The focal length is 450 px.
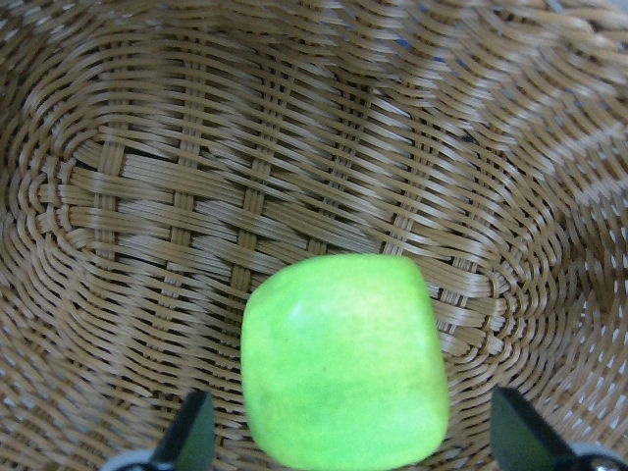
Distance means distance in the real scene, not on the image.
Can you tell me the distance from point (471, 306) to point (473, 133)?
0.257ft

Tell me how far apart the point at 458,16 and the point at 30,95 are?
172 mm

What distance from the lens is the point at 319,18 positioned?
6.70 inches

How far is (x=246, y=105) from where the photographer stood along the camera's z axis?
7.63 inches

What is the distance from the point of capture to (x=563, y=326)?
8.33 inches

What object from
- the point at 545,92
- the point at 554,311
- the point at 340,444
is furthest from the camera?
the point at 554,311

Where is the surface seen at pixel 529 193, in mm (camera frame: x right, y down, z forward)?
(94, -17, 204)

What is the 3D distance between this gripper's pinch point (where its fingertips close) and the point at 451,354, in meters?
0.075

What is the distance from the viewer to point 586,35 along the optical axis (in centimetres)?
14.0

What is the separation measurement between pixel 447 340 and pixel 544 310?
0.155ft

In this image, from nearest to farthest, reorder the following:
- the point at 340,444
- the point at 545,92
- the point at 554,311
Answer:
the point at 340,444 < the point at 545,92 < the point at 554,311

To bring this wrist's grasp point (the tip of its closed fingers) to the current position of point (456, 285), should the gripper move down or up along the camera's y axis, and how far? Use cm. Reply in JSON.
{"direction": "up", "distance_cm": 3.6}

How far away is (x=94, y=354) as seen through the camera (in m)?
0.211

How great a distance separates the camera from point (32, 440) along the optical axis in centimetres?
18.3

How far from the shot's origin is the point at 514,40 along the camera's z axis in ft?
0.499

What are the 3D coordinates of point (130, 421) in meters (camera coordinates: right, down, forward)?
(-0.085, 0.086, 0.205)

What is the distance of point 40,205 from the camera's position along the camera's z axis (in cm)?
19.8

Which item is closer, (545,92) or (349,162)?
(545,92)

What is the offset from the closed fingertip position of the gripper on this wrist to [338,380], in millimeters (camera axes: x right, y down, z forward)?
(-5, -13, -17)

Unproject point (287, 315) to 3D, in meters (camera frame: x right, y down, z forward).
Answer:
(-0.010, 0.027, 0.146)

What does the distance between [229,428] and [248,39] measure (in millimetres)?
176

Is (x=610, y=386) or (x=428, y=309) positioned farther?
(x=610, y=386)

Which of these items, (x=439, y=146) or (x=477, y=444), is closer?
(x=439, y=146)

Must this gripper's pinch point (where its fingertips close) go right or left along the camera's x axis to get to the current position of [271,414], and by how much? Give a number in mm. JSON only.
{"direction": "left", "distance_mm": 27}

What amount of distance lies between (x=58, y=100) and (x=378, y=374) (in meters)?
0.169

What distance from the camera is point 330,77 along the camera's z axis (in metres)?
0.194

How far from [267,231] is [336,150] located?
47 mm
